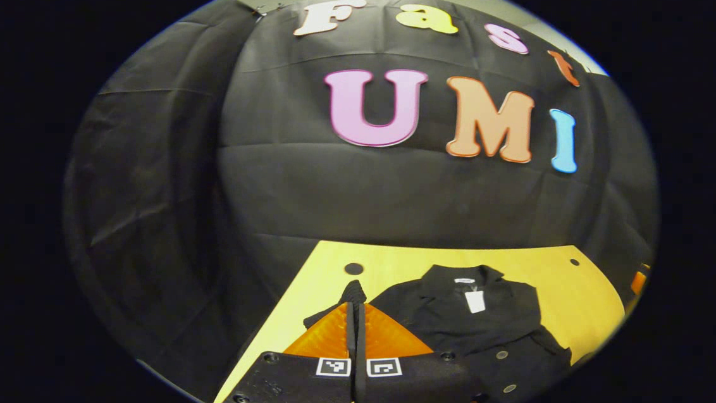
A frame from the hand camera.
camera range to the spot at (486,105)	18.5 inches
the spot at (329,224) depth	27.3 inches
closer one (the spot at (338,316), the spot at (195,210))	the spot at (338,316)
distance the spot at (294,127) to the spot at (338,316)	25.8 inches
the spot at (243,176) distance to camera	27.1 inches
